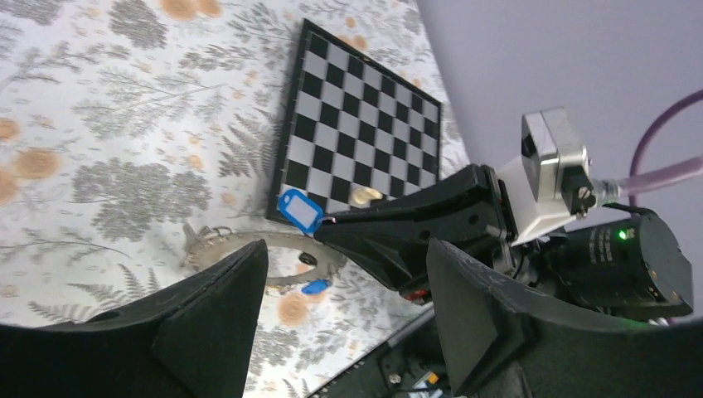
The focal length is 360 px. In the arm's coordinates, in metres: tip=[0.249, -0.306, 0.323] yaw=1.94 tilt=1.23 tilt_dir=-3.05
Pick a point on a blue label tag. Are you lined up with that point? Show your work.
Blue label tag: pixel (301, 210)
Where the gripper would land if lowered vertically: (176, 278)
Gap right in the image ~ 0.039 m
Gap up in the image ~ 0.044 m
Image right, in the arm's axes = (cos(yaw), sin(yaw)) = (cos(1.94), sin(1.94)) = (-0.361, 0.933)
Image up, in the arm's axes = (-sin(yaw), cos(yaw)) = (-0.933, -0.361)
Move = gap right * image right + gap up * image up = 0.039 * (-0.361, 0.933) + 0.044 * (-0.933, -0.361) = (-0.055, 0.021) m
Target = tip + move = (0.249, -0.306) + (-0.055, 0.021) = (0.194, -0.285) m
Distance to move = sqrt((-0.055)**2 + 0.021**2) = 0.059 m
Lined up (within 0.02 m)? 0.059 >= 0.02, so no
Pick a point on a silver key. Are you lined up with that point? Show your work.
Silver key: pixel (195, 240)
Where the gripper would land if lowered vertically: (176, 278)
Gap right in the image ~ 0.013 m
Gap up in the image ~ 0.042 m
Image right, in the arm's axes = (cos(yaw), sin(yaw)) = (cos(1.94), sin(1.94)) = (-0.361, 0.933)
Image up, in the arm's axes = (-sin(yaw), cos(yaw)) = (-0.933, -0.361)
Move = gap right * image right + gap up * image up = 0.013 * (-0.361, 0.933) + 0.042 * (-0.933, -0.361) = (-0.044, -0.003) m
Target = tip + move = (0.249, -0.306) + (-0.044, -0.003) = (0.205, -0.309) m
Distance to move = sqrt((-0.044)**2 + (-0.003)**2) = 0.044 m
Lined up (within 0.02 m)? 0.044 >= 0.02, so no
